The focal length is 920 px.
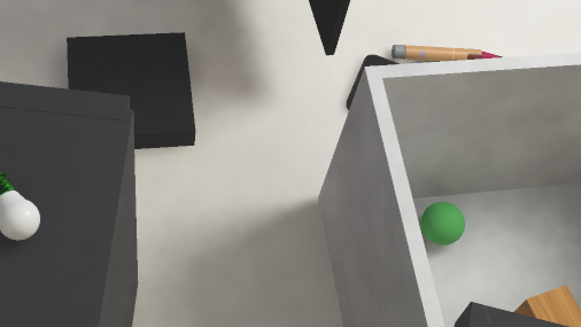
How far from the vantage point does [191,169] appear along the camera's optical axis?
873mm

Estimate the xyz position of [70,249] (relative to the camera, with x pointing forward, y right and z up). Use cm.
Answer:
(51.0, -12.2, -4.8)

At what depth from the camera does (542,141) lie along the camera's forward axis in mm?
822

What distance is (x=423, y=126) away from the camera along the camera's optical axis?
76.0 cm

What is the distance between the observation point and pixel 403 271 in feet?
2.082

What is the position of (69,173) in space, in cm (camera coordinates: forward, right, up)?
(53.1, -12.8, -0.6)

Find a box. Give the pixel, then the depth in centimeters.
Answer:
(142, 78), 87.9 centimeters

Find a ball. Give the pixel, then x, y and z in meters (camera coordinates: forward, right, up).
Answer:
(442, 223), at (0.835, 0.136, -0.053)

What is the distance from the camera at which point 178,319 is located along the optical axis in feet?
2.631

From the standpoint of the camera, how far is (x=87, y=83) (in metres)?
0.869

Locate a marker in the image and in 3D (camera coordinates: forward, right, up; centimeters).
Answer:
[438, 53], at (95.9, 15.3, 11.4)

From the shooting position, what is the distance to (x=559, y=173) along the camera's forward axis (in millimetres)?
890

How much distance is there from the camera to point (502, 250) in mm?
872
